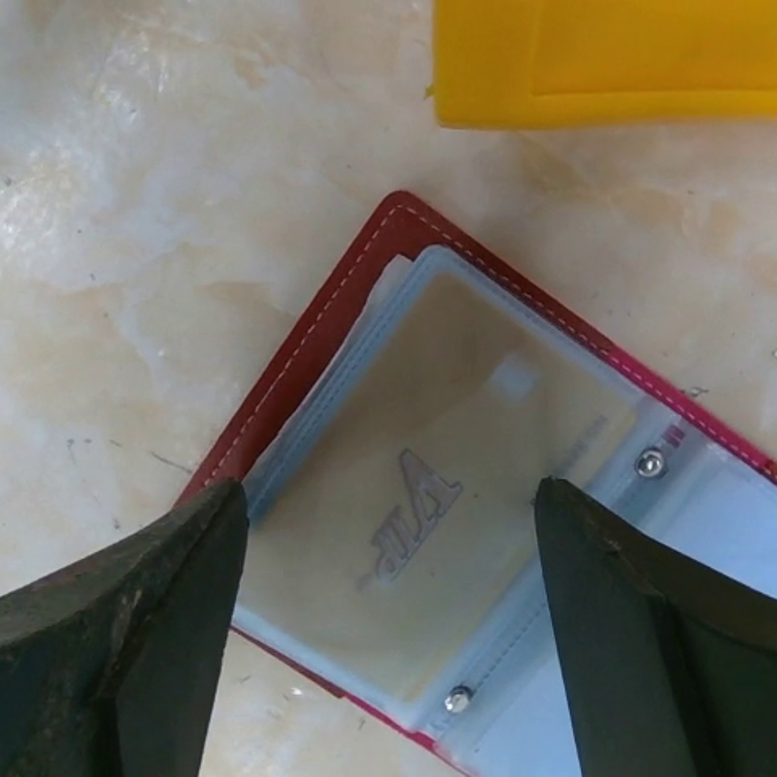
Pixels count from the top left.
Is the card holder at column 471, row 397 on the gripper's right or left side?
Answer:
Right.
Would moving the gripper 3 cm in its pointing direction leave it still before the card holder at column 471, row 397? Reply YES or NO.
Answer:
NO.
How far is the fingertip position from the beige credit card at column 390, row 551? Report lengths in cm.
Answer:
Approx. 2.0 cm.
